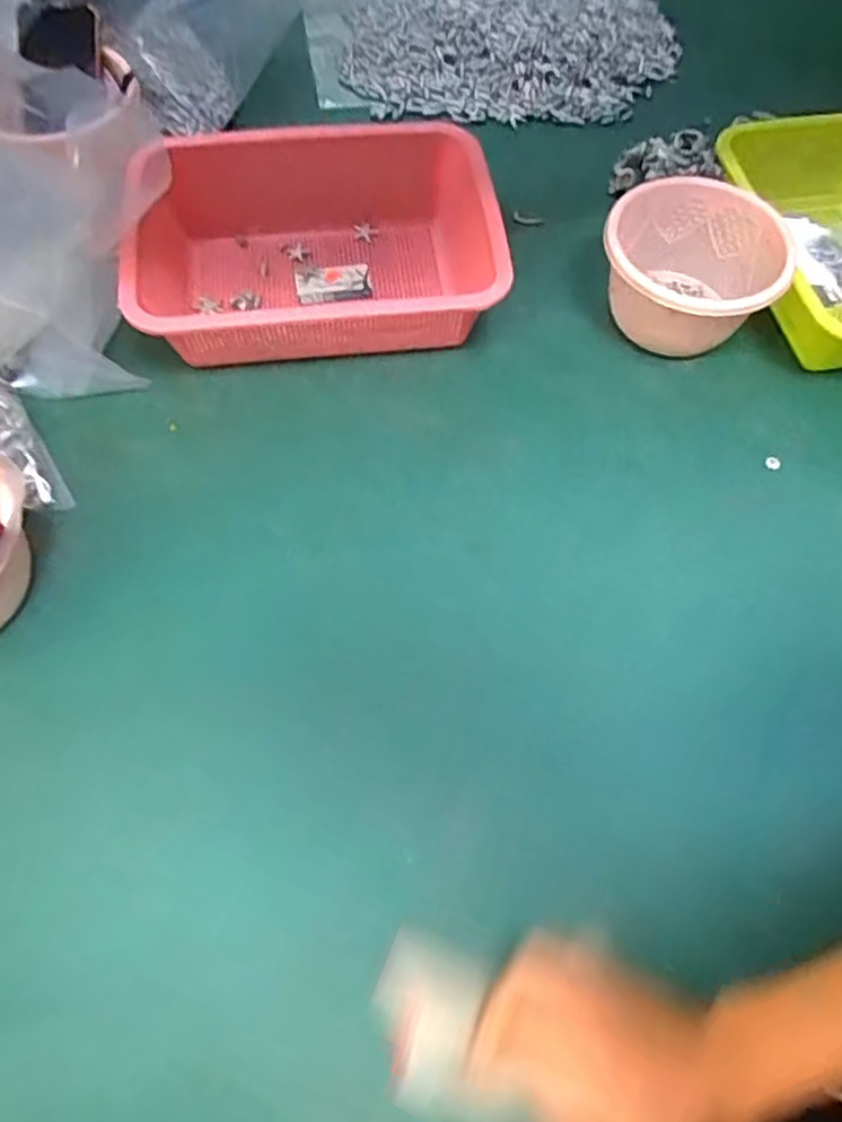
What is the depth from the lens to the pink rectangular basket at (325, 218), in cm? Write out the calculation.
Opposite edges: (117, 269), (508, 236)
Actual size across the line of sight ~ 34.2 cm
Size in pixels = sqrt((508 - 117)**2 + (269 - 236)**2) = 392 px
Focal length ~ 710 px
Depth = focal length * actual size / size in pixels = 710 * 34.2 / 392 = 61.9 cm
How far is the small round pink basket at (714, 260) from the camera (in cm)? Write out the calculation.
Opposite edges: (607, 262), (796, 262)
Actual size across the line of sight ~ 16.0 cm
Size in pixels = 796 - 607 = 189 px
Depth = focal length * actual size / size in pixels = 710 * 16.0 / 189 = 60.1 cm
